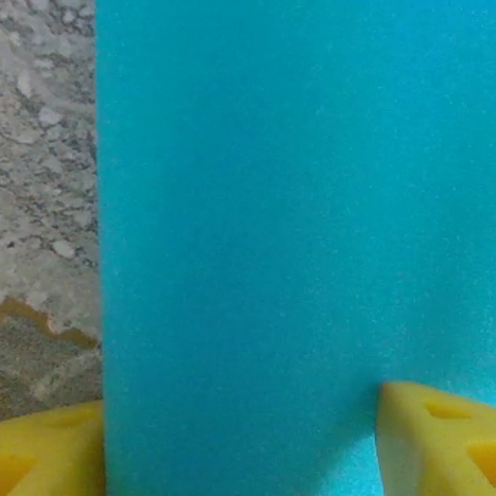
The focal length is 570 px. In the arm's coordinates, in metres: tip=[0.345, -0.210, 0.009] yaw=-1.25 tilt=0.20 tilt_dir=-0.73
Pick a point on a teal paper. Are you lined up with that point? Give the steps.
Teal paper: pixel (398, 90)
Where the gripper would land: (248, 415)
Gap right in the image ≈ 0.018 m
Gap up in the image ≈ 0.054 m
Image right, in the arm's axes = (cos(yaw), sin(yaw)) = (cos(-1.25), sin(-1.25)) = (0.315, -0.949)
Image up, in the arm's axes = (-sin(yaw), cos(yaw)) = (0.949, 0.315)
Move = gap right · image right + gap up · image up = 0.018 · (0.315, -0.949) + 0.054 · (0.949, 0.315) = (0.057, 0.000) m
Goal = tip + move = (0.345, -0.210) + (0.057, 0.000) = (0.402, -0.210) m
Length of the move = √(0.057² + 0.000²) = 0.057 m
Lined up (within 0.02 m)? 0.057 ≥ 0.02, so no
